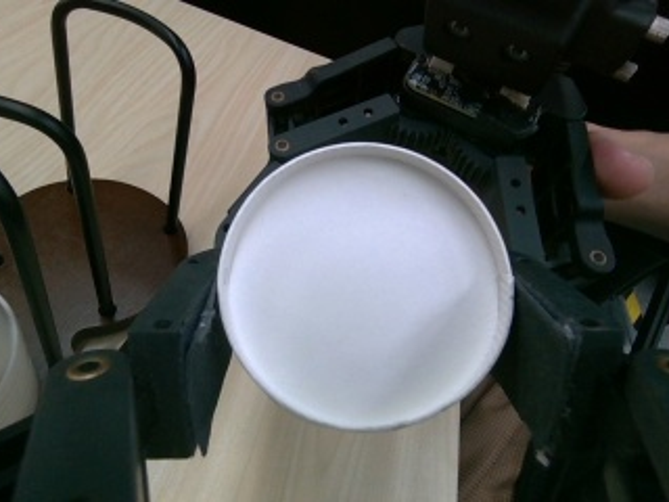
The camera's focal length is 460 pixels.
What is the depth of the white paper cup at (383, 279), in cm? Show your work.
True size ≈ 5.2 cm
Edges: (227, 332), (500, 241)
Apparent size = √((500 − 227)² + (332 − 241)²) = 288 px
Depth = focal length × true size ÷ apparent size = 460 × 5.2 ÷ 288 = 8.3 cm
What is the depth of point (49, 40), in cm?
38.5
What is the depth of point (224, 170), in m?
0.338
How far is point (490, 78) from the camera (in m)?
0.158
